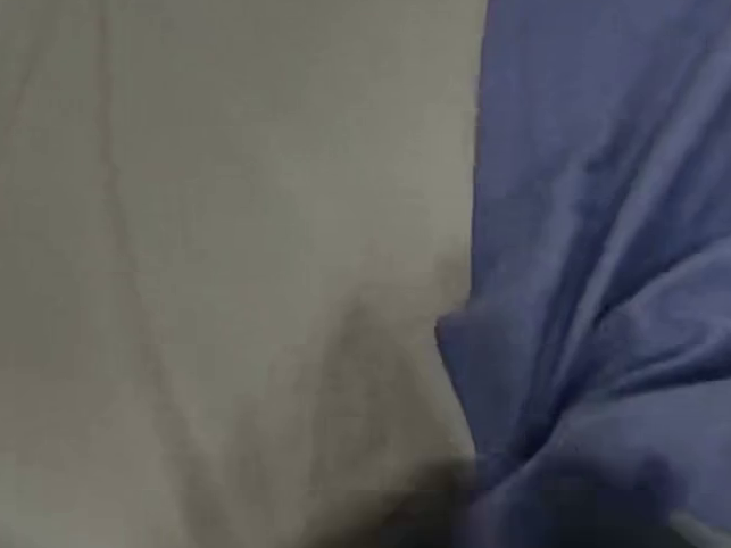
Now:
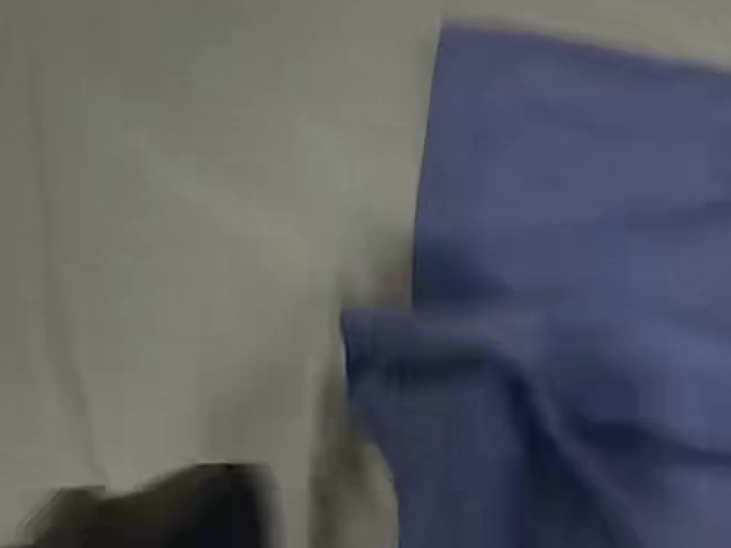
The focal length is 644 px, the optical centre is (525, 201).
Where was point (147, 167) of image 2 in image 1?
[200, 31]
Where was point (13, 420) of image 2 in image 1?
[42, 226]
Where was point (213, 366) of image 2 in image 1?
[247, 177]
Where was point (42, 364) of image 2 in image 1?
[81, 179]
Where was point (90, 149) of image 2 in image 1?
[148, 20]
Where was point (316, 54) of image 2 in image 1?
out of view
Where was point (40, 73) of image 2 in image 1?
out of view
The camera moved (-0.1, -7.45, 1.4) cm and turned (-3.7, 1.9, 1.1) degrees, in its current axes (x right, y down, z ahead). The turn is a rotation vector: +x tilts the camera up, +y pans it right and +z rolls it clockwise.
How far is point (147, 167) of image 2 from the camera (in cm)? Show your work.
In image 1: (200, 31)
Lens distortion: too large to triangulate
Depth ≈ 23.0 cm
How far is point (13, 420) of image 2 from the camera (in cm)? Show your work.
In image 1: (42, 226)
Lens distortion: too large to triangulate
Depth ≈ 16.6 cm
